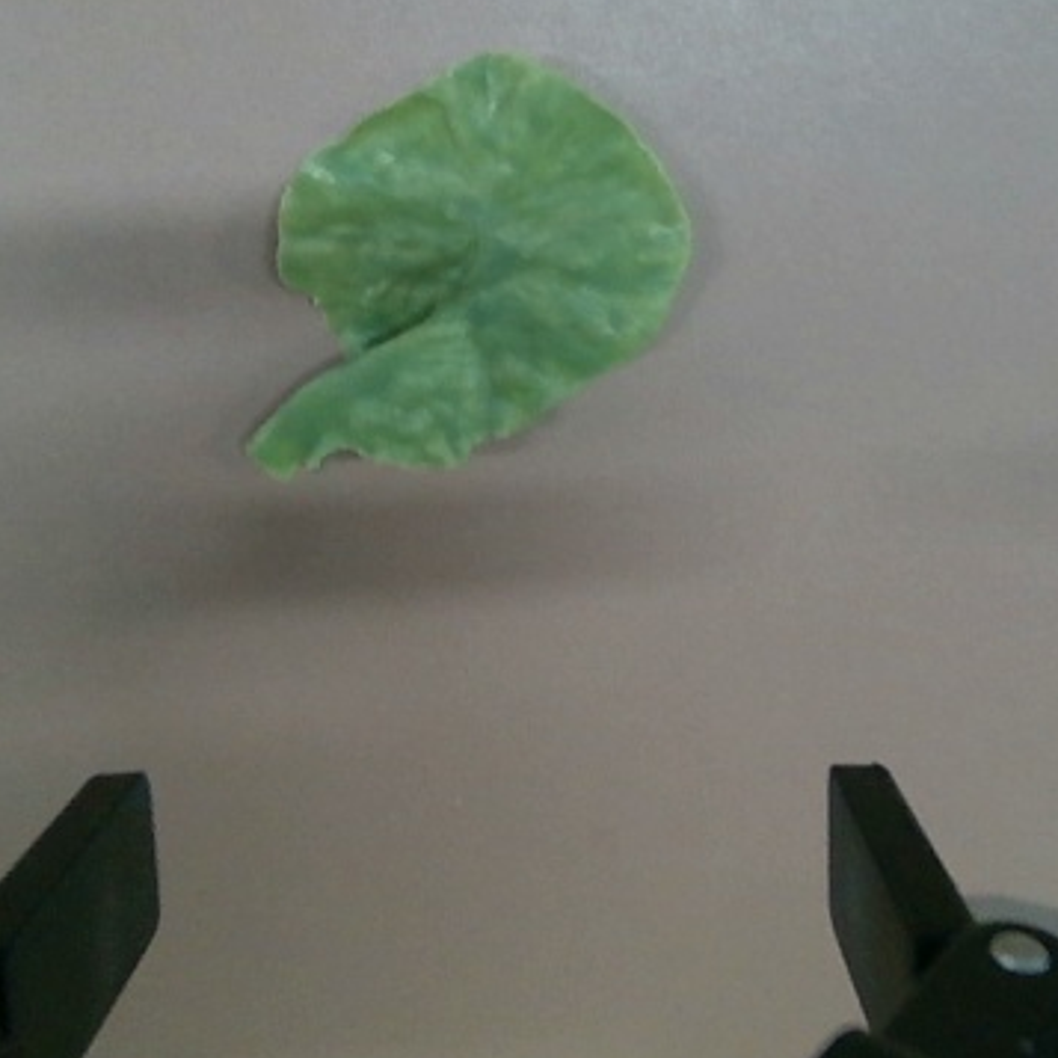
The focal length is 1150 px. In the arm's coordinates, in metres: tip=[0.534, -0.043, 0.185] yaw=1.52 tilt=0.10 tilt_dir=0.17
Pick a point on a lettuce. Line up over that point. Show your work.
Lettuce: at (478, 271)
Where the gripper would land: (513, 434)
Gap right in the picture ≈ -0.010 m
Gap up in the picture ≈ 0.050 m
Picture right, in the arm's axes = (cos(yaw), sin(yaw)) = (cos(1.52), sin(1.52)) = (0.051, 0.999)
Picture up, in the arm's axes = (-sin(yaw), cos(yaw)) = (-0.999, 0.051)
Move = gap right × picture right + gap up × picture up = -0.010 × (0.051, 0.999) + 0.050 × (-0.999, 0.051) = (-0.050, -0.007) m
Target = tip + move = (0.534, -0.043) + (-0.050, -0.007) = (0.484, -0.050) m
Distance to move = √((-0.050)² + (-0.007)²) = 0.050 m
Lined up before moving (within 0.02 m)? 0.050 ≥ 0.02, so no
